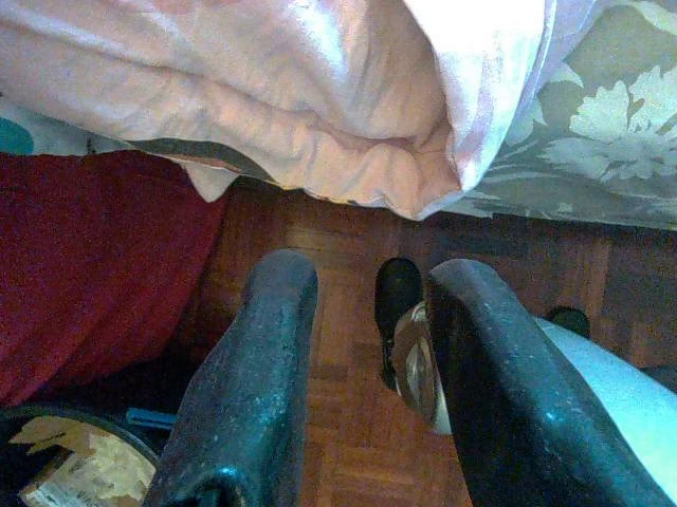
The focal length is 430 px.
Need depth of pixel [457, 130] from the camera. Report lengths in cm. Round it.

17

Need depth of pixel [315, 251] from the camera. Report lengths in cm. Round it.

67

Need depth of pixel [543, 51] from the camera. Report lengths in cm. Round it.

18

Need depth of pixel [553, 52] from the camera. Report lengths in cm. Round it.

19

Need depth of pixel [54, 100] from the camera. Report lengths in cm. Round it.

21

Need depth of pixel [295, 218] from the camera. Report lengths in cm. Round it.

67

